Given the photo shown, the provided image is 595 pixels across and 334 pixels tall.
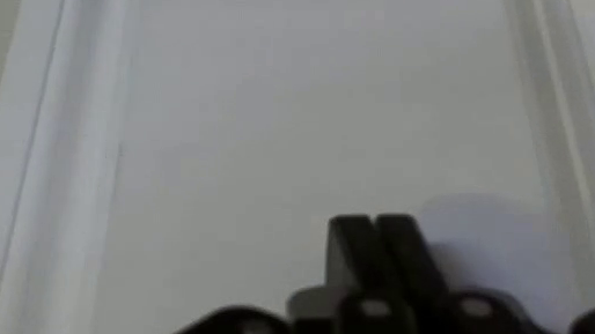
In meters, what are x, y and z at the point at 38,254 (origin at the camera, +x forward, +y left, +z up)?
(0.265, 0.083, -0.028)

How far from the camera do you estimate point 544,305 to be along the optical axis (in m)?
0.22

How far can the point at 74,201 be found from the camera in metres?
0.28

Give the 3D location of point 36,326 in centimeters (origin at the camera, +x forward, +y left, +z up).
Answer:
(25.0, 7.9, -4.8)

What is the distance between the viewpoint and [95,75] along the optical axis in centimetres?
31.3

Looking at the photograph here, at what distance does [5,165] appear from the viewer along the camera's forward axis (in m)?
0.29

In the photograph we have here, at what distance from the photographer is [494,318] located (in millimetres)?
127

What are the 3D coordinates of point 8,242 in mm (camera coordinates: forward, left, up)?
(270, 95, -25)

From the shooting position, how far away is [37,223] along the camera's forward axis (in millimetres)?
272

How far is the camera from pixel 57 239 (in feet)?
0.88

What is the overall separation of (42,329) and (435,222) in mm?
121

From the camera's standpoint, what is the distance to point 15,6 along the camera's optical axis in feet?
1.24

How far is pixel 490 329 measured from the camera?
0.408 feet
